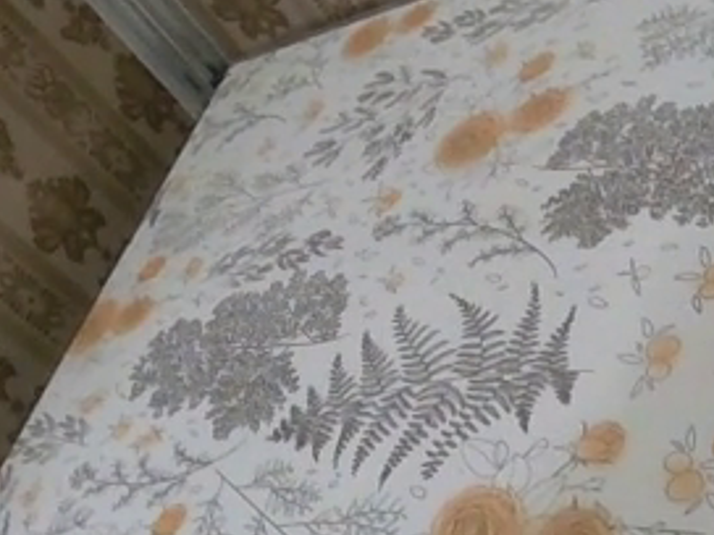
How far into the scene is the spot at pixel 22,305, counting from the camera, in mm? 736 millimeters, roughly.
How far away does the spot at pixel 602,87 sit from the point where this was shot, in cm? Depth: 51.5 centimeters.
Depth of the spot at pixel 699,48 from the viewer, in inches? Approximately 19.3 inches.
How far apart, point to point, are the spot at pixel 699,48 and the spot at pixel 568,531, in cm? Approximately 25.0 centimeters.
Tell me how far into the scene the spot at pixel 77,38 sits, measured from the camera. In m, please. About 0.801 meters.
